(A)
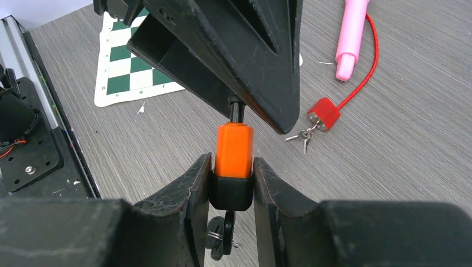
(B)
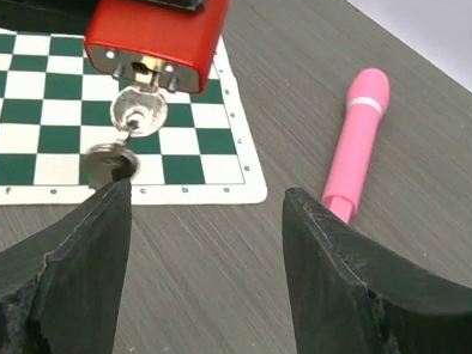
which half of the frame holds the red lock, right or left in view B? left
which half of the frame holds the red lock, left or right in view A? right
